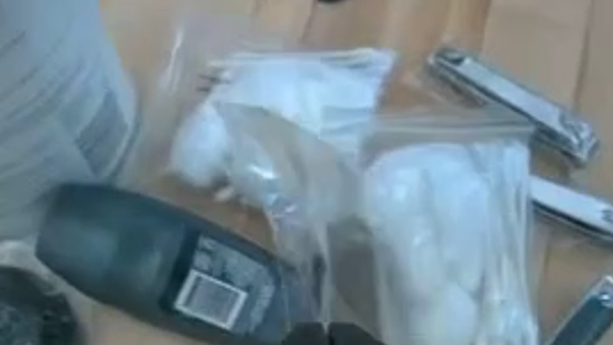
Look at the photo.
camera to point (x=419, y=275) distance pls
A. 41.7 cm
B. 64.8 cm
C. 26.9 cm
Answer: C
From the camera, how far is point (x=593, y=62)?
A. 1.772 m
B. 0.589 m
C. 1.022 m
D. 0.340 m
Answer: D
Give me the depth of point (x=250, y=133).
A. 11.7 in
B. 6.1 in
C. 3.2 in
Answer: A
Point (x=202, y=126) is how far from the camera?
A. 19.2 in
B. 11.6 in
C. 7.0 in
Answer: B
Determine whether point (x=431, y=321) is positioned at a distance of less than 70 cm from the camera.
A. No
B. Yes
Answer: B
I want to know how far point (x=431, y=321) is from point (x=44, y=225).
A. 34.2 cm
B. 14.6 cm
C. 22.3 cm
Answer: B
